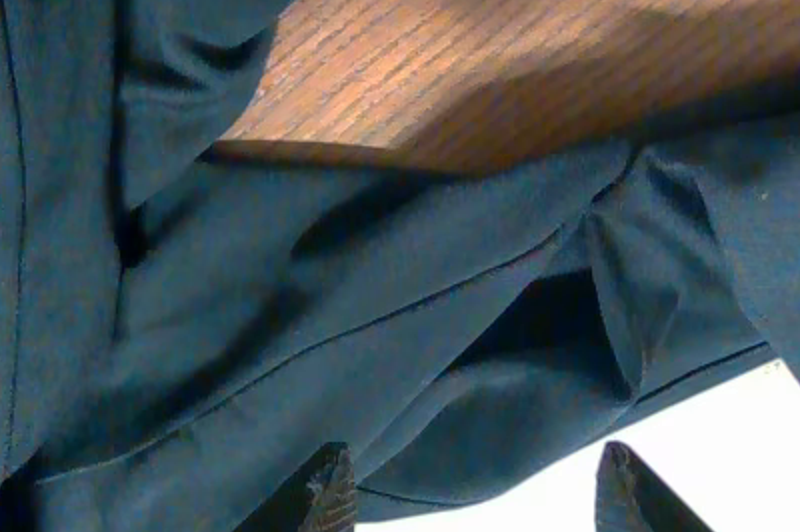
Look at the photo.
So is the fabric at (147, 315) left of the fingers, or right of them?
Left.
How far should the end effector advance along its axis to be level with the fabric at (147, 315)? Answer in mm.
91 millimetres.
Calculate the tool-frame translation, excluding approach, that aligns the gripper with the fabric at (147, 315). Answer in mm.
Left by 96 millimetres; down by 23 millimetres.
